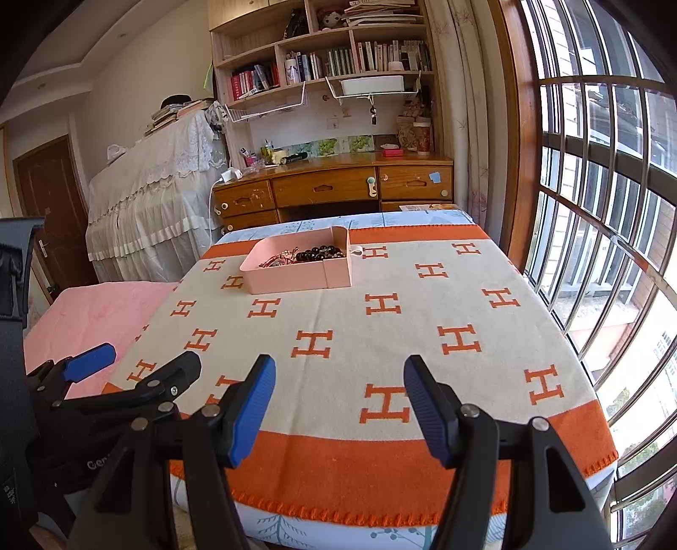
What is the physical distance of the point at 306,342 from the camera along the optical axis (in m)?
0.310

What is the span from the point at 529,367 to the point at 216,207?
1.423m

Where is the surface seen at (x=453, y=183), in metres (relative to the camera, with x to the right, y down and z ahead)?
(0.501, -0.474, 0.987)

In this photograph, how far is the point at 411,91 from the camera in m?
0.980

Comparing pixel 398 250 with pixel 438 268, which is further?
pixel 398 250

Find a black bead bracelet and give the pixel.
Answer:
(320,253)

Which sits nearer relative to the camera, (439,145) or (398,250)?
(398,250)

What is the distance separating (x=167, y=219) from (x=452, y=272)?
1454 millimetres

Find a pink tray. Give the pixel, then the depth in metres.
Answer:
(292, 279), 0.390 metres

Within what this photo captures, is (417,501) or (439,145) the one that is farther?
(439,145)

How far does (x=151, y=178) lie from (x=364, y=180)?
50.38 inches

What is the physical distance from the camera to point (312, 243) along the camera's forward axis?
49.0cm

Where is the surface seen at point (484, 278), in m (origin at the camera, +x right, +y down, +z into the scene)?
(0.227, -0.020, 0.360)

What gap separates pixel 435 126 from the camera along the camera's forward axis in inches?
42.95

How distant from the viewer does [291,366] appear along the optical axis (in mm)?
282

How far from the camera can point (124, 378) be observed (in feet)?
0.913

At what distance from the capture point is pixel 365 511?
14.5cm

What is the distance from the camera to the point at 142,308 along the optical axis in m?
0.673

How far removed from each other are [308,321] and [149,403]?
10.16 inches
